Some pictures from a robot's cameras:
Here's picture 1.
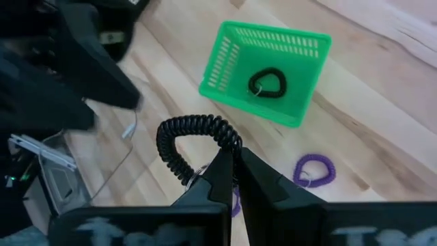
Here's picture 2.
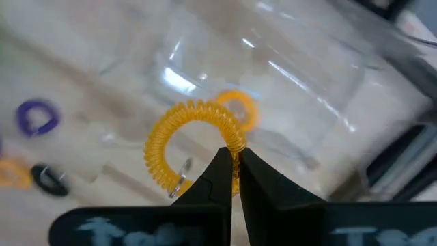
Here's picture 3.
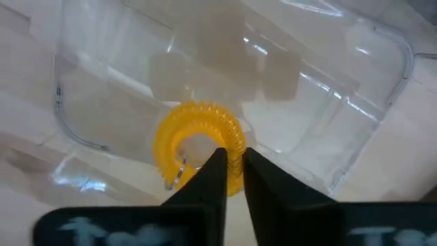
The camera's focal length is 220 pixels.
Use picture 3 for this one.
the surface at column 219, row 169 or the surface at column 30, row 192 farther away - The surface at column 30, row 192.
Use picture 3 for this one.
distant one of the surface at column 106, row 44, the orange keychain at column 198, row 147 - The orange keychain at column 198, row 147.
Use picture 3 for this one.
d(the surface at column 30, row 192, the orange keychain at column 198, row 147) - 15.3 cm.
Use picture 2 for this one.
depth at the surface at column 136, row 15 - 23.8 cm.
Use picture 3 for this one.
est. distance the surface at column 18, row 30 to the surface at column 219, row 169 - 16.3 cm.
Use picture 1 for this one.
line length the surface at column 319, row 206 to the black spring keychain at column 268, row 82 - 31.2 cm.
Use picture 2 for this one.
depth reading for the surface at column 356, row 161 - 29.6 cm.
